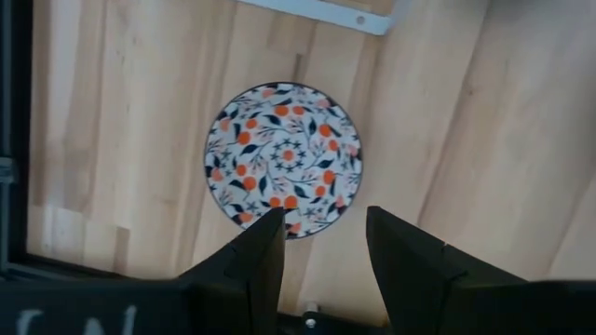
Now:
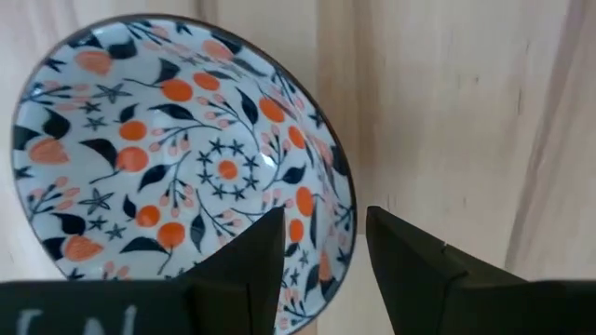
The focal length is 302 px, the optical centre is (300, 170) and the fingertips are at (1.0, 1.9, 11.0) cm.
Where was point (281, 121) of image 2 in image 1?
[327, 136]
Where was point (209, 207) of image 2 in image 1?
[271, 173]
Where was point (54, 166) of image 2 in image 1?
[222, 131]
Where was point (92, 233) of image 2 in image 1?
[221, 169]
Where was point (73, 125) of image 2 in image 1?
[237, 115]
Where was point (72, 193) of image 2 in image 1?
[221, 147]
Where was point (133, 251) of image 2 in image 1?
[233, 185]
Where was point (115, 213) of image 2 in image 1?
[229, 163]
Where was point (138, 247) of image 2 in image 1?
[235, 184]
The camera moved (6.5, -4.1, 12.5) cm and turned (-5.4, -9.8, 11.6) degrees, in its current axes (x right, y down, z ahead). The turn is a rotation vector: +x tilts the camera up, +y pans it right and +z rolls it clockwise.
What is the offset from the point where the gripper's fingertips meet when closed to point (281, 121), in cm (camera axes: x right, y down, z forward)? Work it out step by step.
Match in image 1: (327, 136)
Lens distortion: small
Corrected for the turn = (327, 136) rotated by (5.4, 9.8, -11.6) degrees = (370, 95)
Shift in x = 370 − 281 = 89 px
Pixels from centre = 370 − 300 = 70 px
Depth = (focal length × move right − pixels from centre × move ahead) ÷ shift = (302 × 6.5 − 70 × 12.5) ÷ 89 = (1963 − 875) ÷ 89 = 1088 ÷ 89 = 12.2 cm
Right of the camera = (x − centre x) × depth ÷ focal length = (281 − 300) × 12.2 ÷ 302 = -0.8 cm
Down from the camera = (y − centre y) × depth ÷ focal length = (121 − 170) × 12.2 ÷ 302 = -2.0 cm
Offset = (right, down, depth) − fingertips = (-0.8, -2.0, 12.2) − (1.0, 1.9, 11.0) = (-1.8, -3.9, 1.2) cm
Between the fingers? no
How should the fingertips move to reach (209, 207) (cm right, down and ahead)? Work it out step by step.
Match in image 1: (271, 173)
Lens distortion: small
Corrected for the turn = (271, 173) rotated by (5.4, 9.8, -11.6) degrees = (321, 145)
Shift in x = 321 − 209 = 112 px
Pixels from centre = 321 − 300 = 21 px
Depth = (focal length × move right − pixels from centre × move ahead) ÷ shift = (302 × 6.5 − 21 × 12.5) ÷ 112 = (1963 − 262.5) ÷ 112 = 1700.5 ÷ 112 = 15.2 cm
Right of the camera = (x − centre x) × depth ÷ focal length = (209 − 300) × 15.2 ÷ 302 = -4.6 cm
Down from the camera = (y − centre y) × depth ÷ focal length = (207 − 170) × 15.2 ÷ 302 = 1.9 cm
Offset = (right, down, depth) − fingertips = (-4.6, 1.9, 15.2) − (1.0, 1.9, 11.0) = (-5.6, 0.0, 4.2) cm
Between the fingers? no
